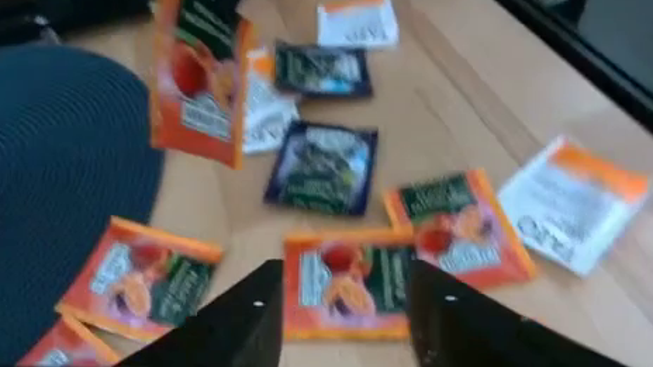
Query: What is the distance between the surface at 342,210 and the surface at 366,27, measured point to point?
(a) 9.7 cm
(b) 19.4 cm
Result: (b)
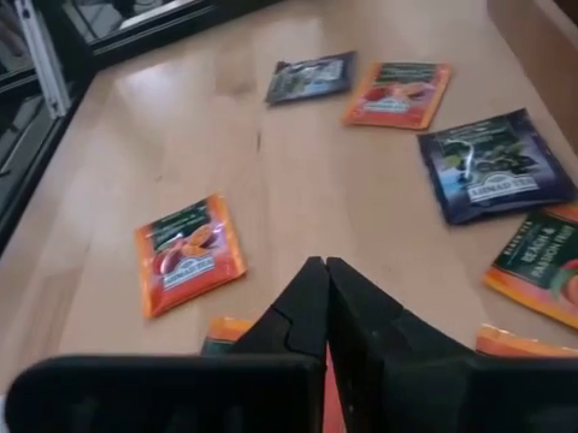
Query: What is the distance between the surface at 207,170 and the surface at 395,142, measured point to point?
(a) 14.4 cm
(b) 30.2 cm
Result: (a)
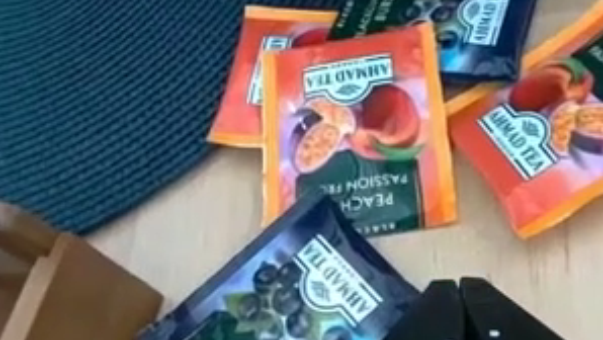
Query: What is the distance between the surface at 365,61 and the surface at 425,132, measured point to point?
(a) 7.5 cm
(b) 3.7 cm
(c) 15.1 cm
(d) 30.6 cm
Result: (b)
